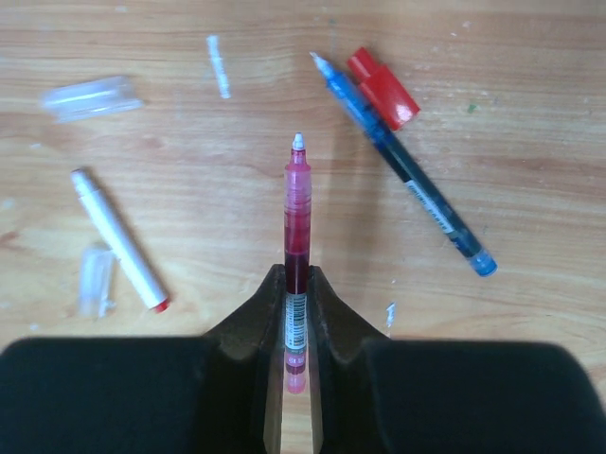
**The white pen at (104, 217) — how wide is it in reality?**
about 1 centimeter

**How far is the white pen at (104, 217) from me, looking through this camera?**
about 18 centimeters

**How much is the distance from the white pen at (104, 217) to the blue pen at (346, 92)?**
about 13 centimeters

